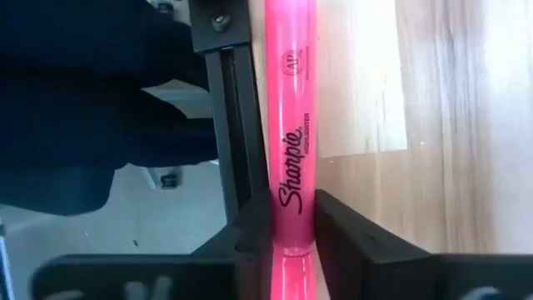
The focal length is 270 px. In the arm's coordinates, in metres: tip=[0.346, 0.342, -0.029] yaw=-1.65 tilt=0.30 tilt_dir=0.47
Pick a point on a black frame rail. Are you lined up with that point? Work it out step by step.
Black frame rail: pixel (229, 108)
Going straight down, the gripper lands at: (293, 197)
Error right in the picture: about -0.025 m
Error up in the picture: about 0.035 m
Picture right, in the arm's axes = (cos(yaw), sin(yaw)) = (cos(-1.65), sin(-1.65)) = (-0.079, -0.997)
Picture up, in the arm's axes = (-sin(yaw), cos(yaw)) = (0.997, -0.079)
Move = error right * picture right + error up * picture up = -0.025 * (-0.079, -0.997) + 0.035 * (0.997, -0.079) = (0.037, 0.022) m
Target = tip + move = (0.346, 0.342) + (0.037, 0.022) = (0.383, 0.364) m
Distance to move = sqrt(0.037^2 + 0.022^2) = 0.043 m
Lined up (within 0.02 m)? 0.043 >= 0.02, so no
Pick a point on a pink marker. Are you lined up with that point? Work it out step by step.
Pink marker: pixel (291, 125)
Going straight down, the gripper lands at: (293, 197)
Error right in the picture: about 0.001 m
Error up in the picture: about 0.029 m
Picture right, in the arm's axes = (cos(yaw), sin(yaw)) = (cos(-1.65), sin(-1.65)) = (-0.079, -0.997)
Picture up, in the arm's axes = (-sin(yaw), cos(yaw)) = (0.997, -0.079)
Move = error right * picture right + error up * picture up = 0.001 * (-0.079, -0.997) + 0.029 * (0.997, -0.079) = (0.029, -0.003) m
Target = tip + move = (0.346, 0.342) + (0.029, -0.003) = (0.375, 0.339) m
Distance to move = sqrt(0.029^2 + (-0.003)^2) = 0.029 m
Lined up (within 0.02 m)? 0.029 >= 0.02, so no
